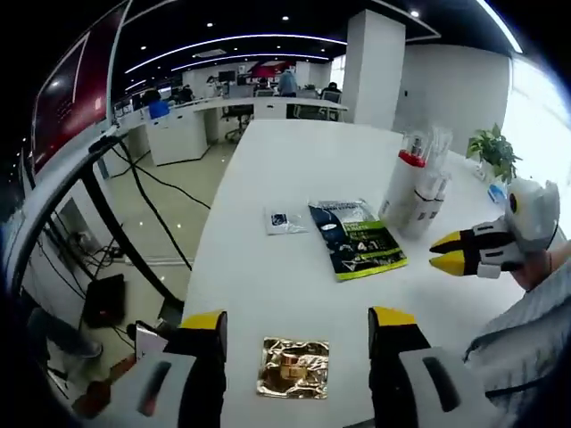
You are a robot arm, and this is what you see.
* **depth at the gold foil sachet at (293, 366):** 5.3 in
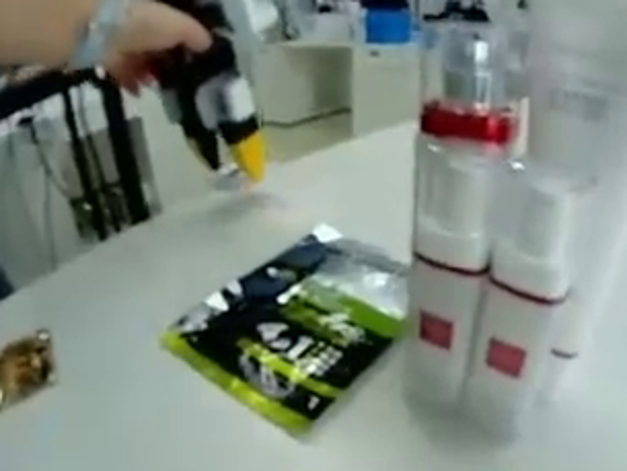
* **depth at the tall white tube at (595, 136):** 5.0 in
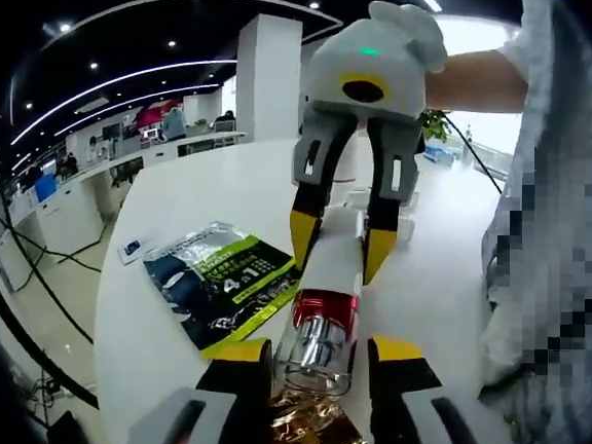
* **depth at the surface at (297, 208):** 6.6 in
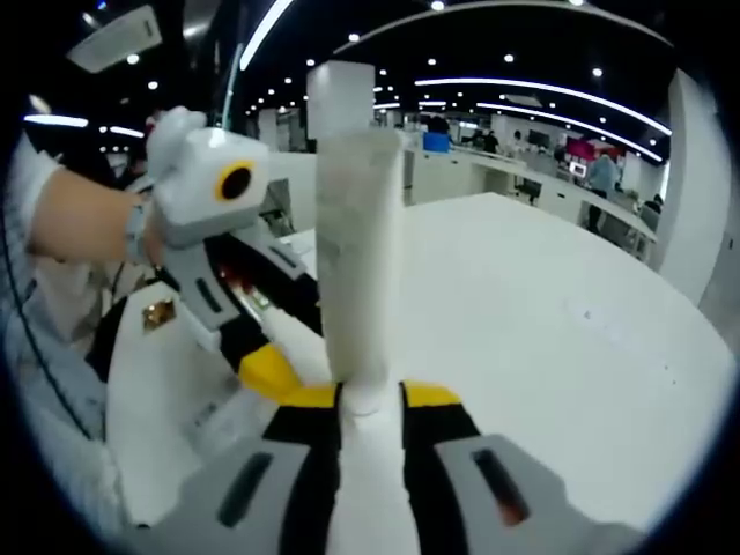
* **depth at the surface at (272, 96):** 158.1 in
